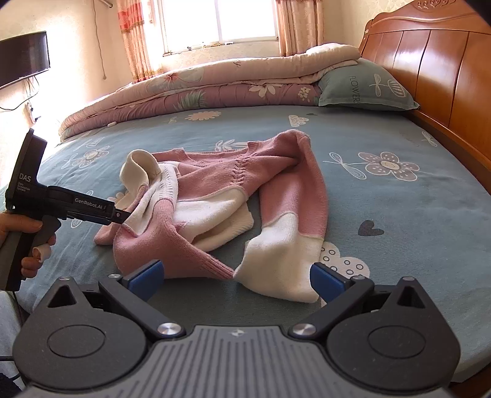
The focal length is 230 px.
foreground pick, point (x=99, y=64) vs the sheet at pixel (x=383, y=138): sheet at pixel (x=383, y=138)
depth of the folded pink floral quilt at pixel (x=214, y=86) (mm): 972
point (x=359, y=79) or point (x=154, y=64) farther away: point (x=154, y=64)
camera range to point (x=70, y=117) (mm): 1183
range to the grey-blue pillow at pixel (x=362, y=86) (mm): 709
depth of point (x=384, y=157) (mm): 479
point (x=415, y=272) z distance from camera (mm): 228
